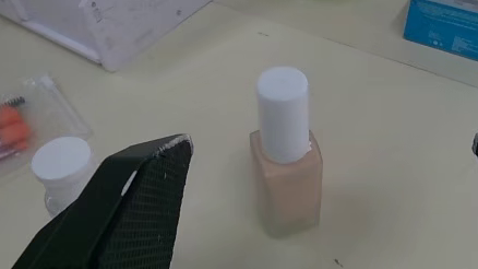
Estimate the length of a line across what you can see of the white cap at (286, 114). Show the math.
Real size: about 2.2 cm
Edge pixels: (259, 115), (308, 114)
Size in pixels = sqrt((308 - 259)^2 + (115 - 114)^2) = 49 px
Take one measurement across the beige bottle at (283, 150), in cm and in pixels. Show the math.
Real size: about 3.3 cm
Edge pixels: (253, 155), (317, 146)
Size in pixels = sqrt((317 - 253)^2 + (155 - 146)^2) = 65 px
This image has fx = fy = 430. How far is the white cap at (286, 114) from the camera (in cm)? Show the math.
Depth = focal length * real size / size in pixels = 430 * 2.2 / 49 = 19.3 cm
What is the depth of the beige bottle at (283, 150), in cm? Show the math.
Depth = focal length * real size / size in pixels = 430 * 3.3 / 65 = 21.8 cm
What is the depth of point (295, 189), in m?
0.22
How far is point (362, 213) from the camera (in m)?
0.26
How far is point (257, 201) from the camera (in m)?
0.27
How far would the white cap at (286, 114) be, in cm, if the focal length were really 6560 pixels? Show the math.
Depth = focal length * real size / size in pixels = 6560 * 2.2 / 49 = 294.5 cm
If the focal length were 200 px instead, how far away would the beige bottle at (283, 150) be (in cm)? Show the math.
Depth = focal length * real size / size in pixels = 200 * 3.3 / 65 = 10.2 cm
